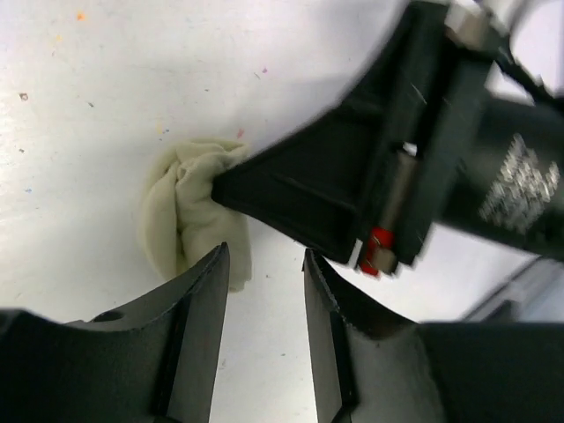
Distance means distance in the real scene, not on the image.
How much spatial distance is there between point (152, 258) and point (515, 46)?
0.437 meters

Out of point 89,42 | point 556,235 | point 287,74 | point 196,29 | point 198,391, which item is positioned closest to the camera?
point 198,391

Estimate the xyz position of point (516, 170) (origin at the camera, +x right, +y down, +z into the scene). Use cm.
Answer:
(7.9, -1.5, 11.5)

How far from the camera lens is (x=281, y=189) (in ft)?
0.525

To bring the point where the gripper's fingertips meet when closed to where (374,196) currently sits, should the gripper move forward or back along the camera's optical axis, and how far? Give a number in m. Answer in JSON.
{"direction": "back", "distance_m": 0.021}

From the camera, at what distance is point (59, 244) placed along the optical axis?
0.161m

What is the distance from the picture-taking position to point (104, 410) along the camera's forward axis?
0.053 metres

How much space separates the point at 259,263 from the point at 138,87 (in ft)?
0.408

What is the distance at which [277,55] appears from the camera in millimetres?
212

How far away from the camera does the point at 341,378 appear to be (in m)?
0.060

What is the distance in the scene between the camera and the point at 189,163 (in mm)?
174

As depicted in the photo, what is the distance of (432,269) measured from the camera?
0.345 meters

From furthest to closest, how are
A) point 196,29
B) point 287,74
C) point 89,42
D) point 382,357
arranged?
1. point 287,74
2. point 196,29
3. point 89,42
4. point 382,357

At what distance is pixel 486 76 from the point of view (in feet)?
0.342

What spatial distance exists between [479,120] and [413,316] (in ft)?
0.869

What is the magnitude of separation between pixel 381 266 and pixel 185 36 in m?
0.152

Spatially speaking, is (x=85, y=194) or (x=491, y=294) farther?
(x=491, y=294)

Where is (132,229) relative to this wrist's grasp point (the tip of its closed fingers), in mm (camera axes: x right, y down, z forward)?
(-71, -9, 29)

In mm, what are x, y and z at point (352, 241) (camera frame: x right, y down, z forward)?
(29, 11, 138)

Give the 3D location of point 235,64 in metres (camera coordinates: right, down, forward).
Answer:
(-0.026, -0.086, 0.198)

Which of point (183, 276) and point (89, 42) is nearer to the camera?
point (183, 276)

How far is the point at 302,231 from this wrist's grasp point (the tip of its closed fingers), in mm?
20

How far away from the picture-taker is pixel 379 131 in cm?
13.1

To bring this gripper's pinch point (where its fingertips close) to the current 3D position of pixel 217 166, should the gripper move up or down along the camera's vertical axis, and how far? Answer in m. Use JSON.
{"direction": "up", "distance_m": 0.041}

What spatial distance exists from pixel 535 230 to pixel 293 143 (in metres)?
0.097

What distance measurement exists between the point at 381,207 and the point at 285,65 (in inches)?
5.20
